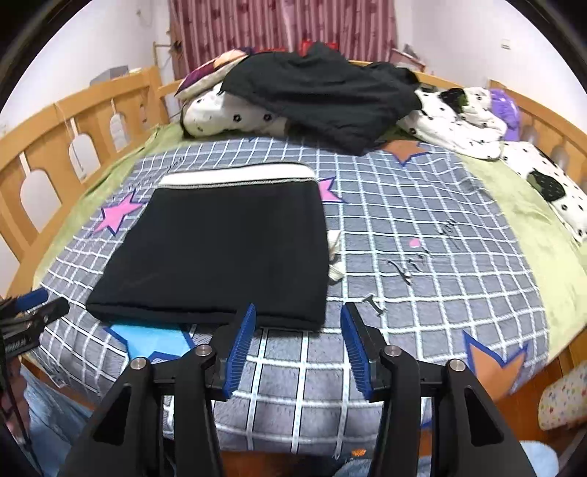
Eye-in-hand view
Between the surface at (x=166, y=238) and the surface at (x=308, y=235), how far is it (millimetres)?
193 mm

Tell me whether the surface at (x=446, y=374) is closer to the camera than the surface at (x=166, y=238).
Yes

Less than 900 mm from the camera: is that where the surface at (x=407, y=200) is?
Yes

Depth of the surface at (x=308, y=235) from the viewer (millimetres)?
258 mm

